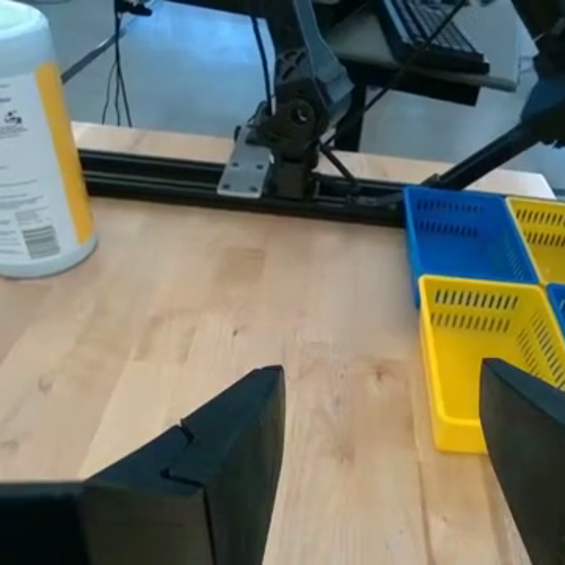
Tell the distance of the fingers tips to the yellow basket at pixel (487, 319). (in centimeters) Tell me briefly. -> Distance is 37.7 cm.
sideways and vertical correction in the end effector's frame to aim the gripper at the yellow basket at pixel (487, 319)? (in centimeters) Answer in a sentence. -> Move the gripper 13.0 cm to the right and 13.0 cm down.
